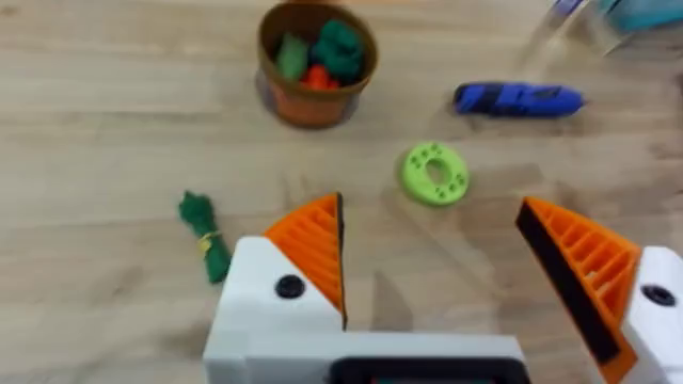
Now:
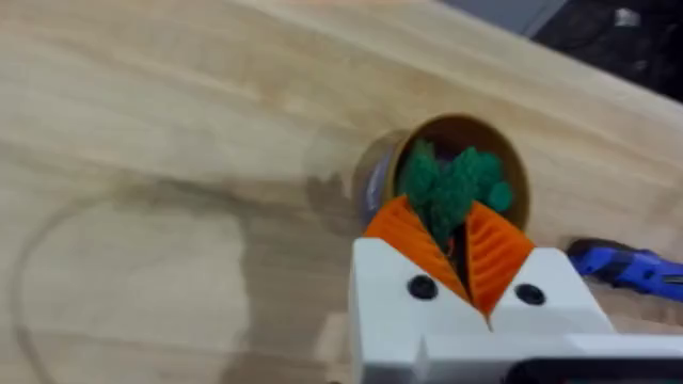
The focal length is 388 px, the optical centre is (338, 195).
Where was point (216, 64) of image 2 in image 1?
[123, 33]
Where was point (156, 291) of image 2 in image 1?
[114, 192]
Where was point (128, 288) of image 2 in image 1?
[91, 194]
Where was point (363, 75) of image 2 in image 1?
[241, 17]
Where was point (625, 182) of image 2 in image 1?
[487, 46]
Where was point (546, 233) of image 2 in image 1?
[432, 92]
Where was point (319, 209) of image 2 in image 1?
[233, 112]
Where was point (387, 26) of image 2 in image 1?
out of view
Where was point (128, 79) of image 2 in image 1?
[58, 56]
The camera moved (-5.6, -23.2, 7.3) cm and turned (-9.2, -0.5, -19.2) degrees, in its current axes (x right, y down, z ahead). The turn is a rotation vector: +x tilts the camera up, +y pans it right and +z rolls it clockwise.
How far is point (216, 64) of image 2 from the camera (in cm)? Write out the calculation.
Same point in image 1: (123, 33)
Lens distortion: small
Corrected for the turn = (123, 33) rotated by (9.2, 0.5, 19.2) degrees = (188, -114)
Disparity in y = -114 - 64 = -178 px
Pixels from centre = -114 - 195 = -309 px
Depth = (focal length * move down - pixels from centre * move ahead) / disparity = (388 * (-23.2) - (-309) * 7.3) / (-178) = (-9001.6 - (-2255.7)) / (-178) = -6745.9 / (-178) = 37.9 cm
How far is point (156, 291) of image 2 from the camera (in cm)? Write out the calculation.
Same point in image 1: (114, 192)
Lens distortion: small
Corrected for the turn = (114, 192) rotated by (9.2, 0.5, 19.2) degrees = (136, 55)
Disparity in y = 55 - 291 = -236 px
Pixels from centre = 55 - 195 = -140 px
Depth = (focal length * move down - pixels from centre * move ahead) / disparity = (388 * (-23.2) - (-140) * 7.3) / (-236) = (-9001.6 - (-1022)) / (-236) = -7979.6 / (-236) = 33.8 cm
